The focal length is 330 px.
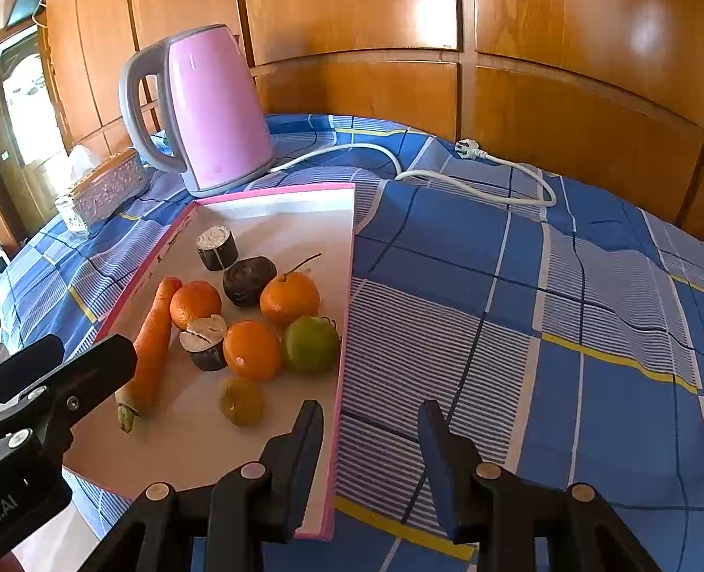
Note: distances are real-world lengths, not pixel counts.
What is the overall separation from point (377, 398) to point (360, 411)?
0.043 ft

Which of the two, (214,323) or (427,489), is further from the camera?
(214,323)

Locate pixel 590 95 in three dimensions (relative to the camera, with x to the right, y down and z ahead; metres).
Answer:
(0.314, -0.274, 0.295)

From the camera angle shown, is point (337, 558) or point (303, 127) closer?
point (337, 558)

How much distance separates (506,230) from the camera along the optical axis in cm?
28.0

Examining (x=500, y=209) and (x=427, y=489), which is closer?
(x=427, y=489)

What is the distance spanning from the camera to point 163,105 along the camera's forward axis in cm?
32.0

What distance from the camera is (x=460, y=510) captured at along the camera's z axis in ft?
0.196

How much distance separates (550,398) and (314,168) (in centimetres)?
35.7

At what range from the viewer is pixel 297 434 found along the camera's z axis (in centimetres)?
9.1

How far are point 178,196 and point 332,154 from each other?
245 mm

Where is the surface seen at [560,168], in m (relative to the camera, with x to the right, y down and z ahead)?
(0.302, -0.184, 0.388)

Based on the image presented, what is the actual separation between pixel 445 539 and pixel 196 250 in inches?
12.41

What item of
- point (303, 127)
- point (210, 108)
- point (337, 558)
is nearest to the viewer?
point (337, 558)

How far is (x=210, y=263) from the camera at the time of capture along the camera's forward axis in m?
0.268

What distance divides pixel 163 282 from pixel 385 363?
173mm

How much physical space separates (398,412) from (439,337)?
0.062 m

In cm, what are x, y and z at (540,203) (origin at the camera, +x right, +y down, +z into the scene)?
(20.8, -9.9, 31.4)

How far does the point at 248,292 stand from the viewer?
0.224 meters

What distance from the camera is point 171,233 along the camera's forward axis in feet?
0.960

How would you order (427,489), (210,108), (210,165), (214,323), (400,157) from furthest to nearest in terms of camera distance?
(400,157), (210,165), (210,108), (214,323), (427,489)

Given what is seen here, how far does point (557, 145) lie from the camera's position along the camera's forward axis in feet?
1.216

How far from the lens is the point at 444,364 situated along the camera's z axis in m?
0.191
